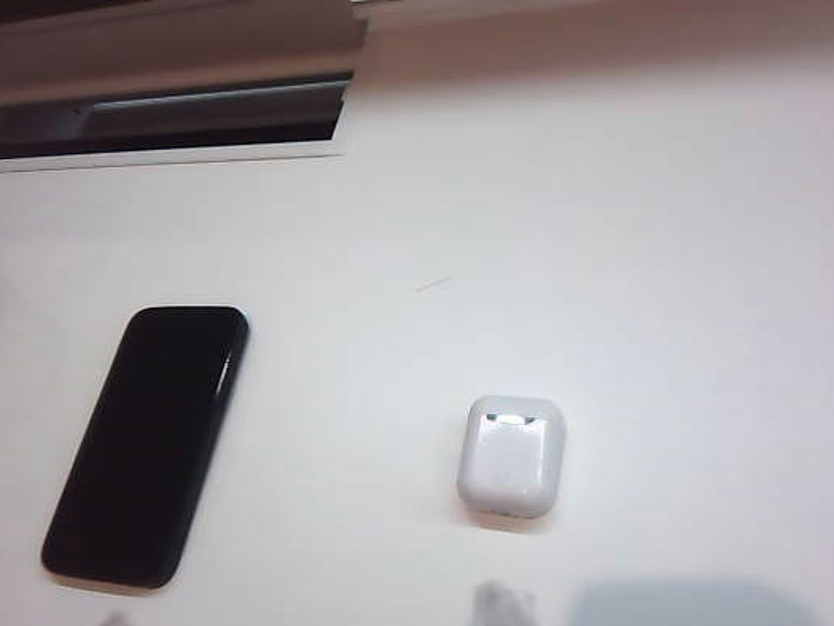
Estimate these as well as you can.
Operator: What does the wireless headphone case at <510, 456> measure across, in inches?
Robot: Approximately 1.7 inches
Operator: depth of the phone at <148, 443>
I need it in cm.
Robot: Approximately 39.9 centimetres
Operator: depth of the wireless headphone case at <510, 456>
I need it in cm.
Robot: Approximately 32.7 centimetres
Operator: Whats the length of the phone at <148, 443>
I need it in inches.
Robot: Approximately 6.6 inches
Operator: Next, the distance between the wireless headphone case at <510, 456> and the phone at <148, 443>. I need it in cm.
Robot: Approximately 19.9 centimetres
